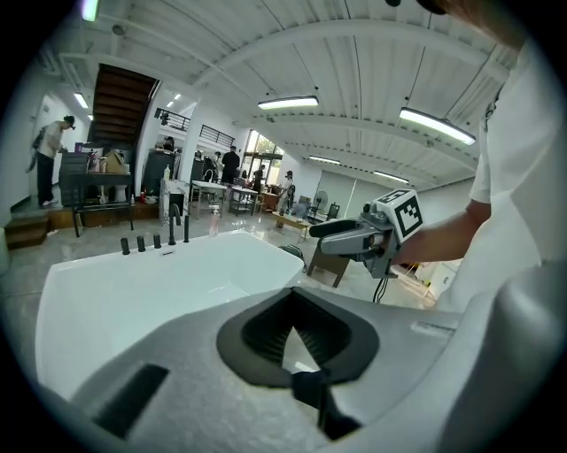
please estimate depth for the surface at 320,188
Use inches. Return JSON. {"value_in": 219.7}
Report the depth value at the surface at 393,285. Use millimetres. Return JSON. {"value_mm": 2131}
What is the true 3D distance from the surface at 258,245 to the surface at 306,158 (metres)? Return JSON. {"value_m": 5.034}
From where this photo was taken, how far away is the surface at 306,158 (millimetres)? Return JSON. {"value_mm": 5180}
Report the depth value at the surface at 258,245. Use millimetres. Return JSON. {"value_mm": 1212}
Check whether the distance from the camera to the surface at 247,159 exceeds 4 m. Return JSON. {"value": true}
